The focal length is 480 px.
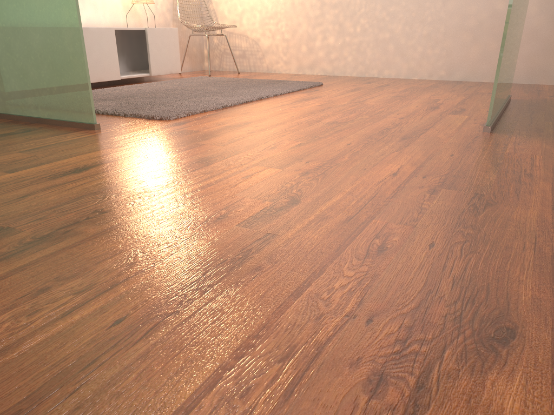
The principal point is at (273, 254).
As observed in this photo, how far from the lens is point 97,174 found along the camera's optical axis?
1.52 metres

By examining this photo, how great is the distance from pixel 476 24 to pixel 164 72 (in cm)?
281

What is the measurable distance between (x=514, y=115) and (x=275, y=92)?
157cm

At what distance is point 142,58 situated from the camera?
462 centimetres

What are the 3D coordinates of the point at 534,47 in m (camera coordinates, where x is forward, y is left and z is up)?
(4.05, -2.22, 1.75)

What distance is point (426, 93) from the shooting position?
138 inches

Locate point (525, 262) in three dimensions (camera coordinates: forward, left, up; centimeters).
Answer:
(94, -50, -2)

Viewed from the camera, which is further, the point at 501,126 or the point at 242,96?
the point at 242,96

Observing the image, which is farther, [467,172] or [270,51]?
[270,51]

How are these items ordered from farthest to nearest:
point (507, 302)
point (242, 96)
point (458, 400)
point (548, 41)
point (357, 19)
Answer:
point (357, 19) → point (548, 41) → point (242, 96) → point (507, 302) → point (458, 400)

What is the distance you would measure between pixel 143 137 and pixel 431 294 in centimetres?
158

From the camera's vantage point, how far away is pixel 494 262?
942 mm

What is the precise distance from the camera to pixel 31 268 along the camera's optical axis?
92 centimetres

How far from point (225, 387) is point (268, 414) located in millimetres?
72

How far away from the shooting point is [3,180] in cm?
146

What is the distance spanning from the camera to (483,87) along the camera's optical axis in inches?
154

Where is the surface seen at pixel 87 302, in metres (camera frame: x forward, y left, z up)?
(0.80, 0.31, -0.08)

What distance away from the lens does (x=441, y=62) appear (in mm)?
4426

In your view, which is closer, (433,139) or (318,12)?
(433,139)

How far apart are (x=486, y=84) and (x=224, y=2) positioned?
9.52 ft

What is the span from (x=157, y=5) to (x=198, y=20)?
50 cm

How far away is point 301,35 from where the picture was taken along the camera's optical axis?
16.2 ft

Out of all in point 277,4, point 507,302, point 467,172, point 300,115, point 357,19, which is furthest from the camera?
point 277,4
